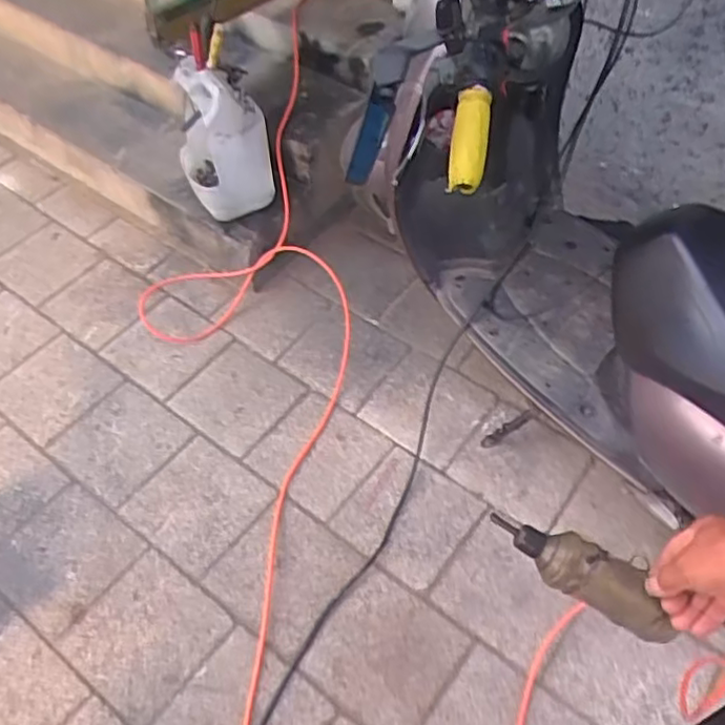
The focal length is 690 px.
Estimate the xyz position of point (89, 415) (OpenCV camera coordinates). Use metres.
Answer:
(-0.616, 0.120, 1.570)

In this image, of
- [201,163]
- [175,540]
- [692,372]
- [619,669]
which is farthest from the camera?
[201,163]

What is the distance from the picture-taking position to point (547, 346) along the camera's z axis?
1.375 m

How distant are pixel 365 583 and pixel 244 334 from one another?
2.198 feet

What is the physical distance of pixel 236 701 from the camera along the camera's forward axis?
1.232m

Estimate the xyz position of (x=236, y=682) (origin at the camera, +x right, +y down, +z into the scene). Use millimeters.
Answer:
(-226, 576, 1252)

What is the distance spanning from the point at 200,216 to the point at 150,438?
1.815 feet

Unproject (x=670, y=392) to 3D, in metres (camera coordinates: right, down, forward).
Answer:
(0.434, 0.042, 0.977)

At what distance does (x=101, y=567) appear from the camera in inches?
54.17

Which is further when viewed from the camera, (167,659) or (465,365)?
(465,365)

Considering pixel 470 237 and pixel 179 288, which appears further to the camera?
pixel 179 288

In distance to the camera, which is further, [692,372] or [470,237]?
[470,237]

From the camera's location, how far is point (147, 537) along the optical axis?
1408 millimetres

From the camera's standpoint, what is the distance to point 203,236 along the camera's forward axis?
5.718ft

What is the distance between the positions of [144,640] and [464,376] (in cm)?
87.9

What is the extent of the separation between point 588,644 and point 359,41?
1.405m

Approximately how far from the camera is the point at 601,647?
1280 mm

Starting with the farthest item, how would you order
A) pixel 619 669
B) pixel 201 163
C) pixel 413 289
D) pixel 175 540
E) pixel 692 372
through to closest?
1. pixel 413 289
2. pixel 201 163
3. pixel 175 540
4. pixel 619 669
5. pixel 692 372

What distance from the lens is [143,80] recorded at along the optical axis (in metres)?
1.781

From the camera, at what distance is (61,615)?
1.320 m

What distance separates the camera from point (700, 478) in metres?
1.007

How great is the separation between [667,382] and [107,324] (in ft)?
4.275

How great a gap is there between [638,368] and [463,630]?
608mm
